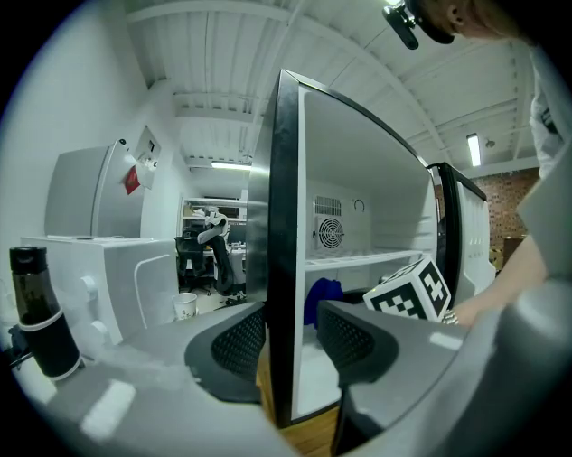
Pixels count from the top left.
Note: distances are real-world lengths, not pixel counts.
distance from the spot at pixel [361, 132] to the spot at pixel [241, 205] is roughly 138 in
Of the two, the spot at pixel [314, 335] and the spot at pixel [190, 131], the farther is the spot at pixel [190, 131].
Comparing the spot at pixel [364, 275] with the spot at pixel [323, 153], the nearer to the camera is the spot at pixel [323, 153].
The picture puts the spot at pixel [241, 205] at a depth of 134 in.
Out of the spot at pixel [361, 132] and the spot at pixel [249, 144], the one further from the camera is the spot at pixel [249, 144].
